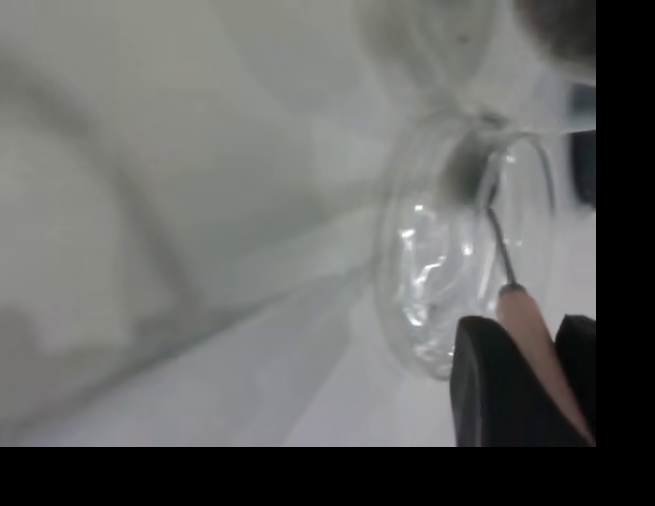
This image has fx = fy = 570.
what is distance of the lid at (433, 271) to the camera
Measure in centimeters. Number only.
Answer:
19.0
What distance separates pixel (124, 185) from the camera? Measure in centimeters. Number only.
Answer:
10.1
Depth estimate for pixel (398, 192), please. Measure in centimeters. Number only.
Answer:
16.9
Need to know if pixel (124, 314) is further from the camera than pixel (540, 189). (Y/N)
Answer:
N
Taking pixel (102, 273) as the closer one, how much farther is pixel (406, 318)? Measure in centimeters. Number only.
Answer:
8.0
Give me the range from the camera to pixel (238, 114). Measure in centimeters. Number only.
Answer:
11.9
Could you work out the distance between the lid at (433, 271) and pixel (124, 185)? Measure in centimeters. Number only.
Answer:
11.8
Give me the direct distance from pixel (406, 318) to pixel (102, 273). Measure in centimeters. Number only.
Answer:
10.6
